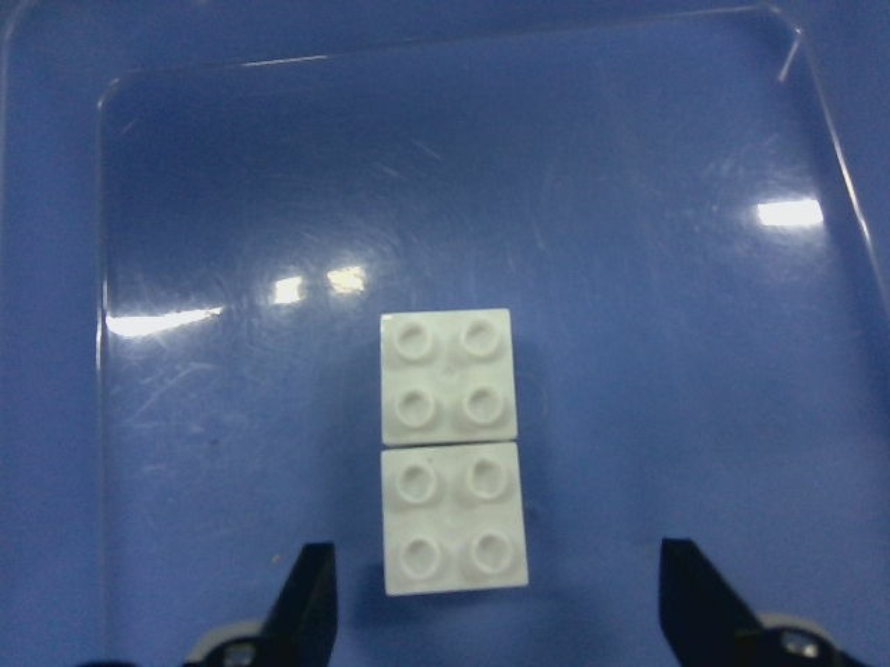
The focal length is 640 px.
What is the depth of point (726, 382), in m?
0.174
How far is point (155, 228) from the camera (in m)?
0.184
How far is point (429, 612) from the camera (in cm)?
16.0
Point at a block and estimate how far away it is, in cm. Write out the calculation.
Position in the image: (452, 496)
Endpoints: (446, 445), (457, 589)
Span in the image = √((457 − 446)² + (589 − 445)²) = 144 px
Actual span ≈ 3.2 cm
Distance from the camera = focal length × actual span ÷ span in the image = 640 × 3.2 ÷ 144 = 14.2 cm
